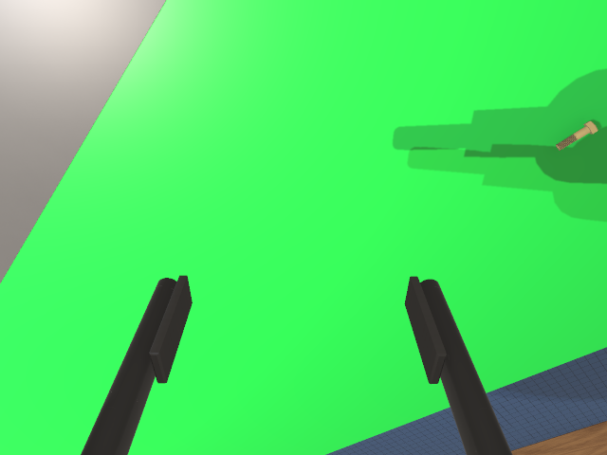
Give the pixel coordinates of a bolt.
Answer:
(578, 135)

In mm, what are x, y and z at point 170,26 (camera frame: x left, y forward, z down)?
(62, 192, -94)

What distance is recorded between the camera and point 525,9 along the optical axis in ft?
0.601

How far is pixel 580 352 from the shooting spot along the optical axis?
0.313 m

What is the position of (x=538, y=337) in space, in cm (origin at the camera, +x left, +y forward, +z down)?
(-17.5, 30.6, 8.2)

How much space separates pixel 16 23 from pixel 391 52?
177 millimetres

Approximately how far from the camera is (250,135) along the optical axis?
0.727 feet

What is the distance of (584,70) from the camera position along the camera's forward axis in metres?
0.197

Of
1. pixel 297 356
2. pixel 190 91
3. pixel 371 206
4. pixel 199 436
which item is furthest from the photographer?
pixel 199 436

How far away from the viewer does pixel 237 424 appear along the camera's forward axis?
388mm

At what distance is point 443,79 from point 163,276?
0.697 ft

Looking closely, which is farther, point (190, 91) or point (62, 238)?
point (62, 238)

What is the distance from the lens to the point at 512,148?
22.1 cm

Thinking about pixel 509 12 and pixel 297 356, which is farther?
pixel 297 356

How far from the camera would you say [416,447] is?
66.33 inches

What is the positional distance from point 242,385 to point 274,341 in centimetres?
6.5

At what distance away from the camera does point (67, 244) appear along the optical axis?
26.9 cm

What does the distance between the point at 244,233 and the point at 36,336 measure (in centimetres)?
20.3
